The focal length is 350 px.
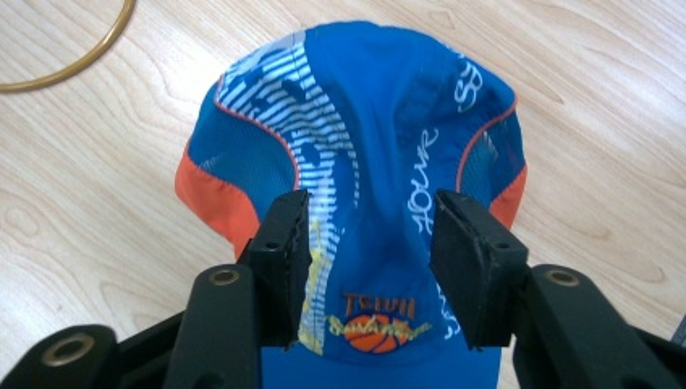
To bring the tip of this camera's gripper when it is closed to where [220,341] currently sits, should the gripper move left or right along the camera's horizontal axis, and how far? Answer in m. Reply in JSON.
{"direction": "left", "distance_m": 0.027}

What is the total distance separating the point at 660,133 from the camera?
0.793 feet

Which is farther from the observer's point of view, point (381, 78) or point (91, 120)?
point (91, 120)

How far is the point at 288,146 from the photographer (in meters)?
0.162

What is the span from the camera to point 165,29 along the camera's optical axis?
24.3 centimetres

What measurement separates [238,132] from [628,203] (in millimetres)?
251

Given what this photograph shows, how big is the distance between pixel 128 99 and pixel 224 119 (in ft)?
0.398

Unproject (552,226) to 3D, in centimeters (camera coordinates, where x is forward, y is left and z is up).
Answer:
(22.7, -13.7, -2.1)

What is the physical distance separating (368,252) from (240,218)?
95 mm

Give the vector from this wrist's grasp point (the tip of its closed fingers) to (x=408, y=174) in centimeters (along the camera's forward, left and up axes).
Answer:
(3.4, -1.9, 1.5)

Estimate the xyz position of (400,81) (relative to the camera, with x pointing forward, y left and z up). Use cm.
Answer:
(12.7, -2.1, 4.0)

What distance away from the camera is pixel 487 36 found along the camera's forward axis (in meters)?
0.250

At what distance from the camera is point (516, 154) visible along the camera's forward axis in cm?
17.5

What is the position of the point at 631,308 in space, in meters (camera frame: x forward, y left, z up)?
(0.220, -0.182, -0.072)

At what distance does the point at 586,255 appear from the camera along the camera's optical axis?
0.738 ft

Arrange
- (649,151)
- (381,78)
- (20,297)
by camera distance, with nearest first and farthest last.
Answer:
(381,78) < (20,297) < (649,151)

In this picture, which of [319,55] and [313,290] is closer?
[319,55]

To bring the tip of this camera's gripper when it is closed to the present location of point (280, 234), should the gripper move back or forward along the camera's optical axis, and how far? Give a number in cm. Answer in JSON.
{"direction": "back", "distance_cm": 3.3}

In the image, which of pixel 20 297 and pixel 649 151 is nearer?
pixel 20 297

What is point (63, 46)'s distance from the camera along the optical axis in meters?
0.238

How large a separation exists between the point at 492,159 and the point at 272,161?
0.349ft

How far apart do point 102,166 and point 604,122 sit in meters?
0.338

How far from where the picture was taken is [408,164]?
0.478 feet

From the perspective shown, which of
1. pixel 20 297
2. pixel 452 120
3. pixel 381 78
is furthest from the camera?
pixel 20 297

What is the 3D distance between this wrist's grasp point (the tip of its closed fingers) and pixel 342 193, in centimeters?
3.6

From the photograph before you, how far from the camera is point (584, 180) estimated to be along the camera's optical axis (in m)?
0.234

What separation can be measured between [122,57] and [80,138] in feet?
0.202
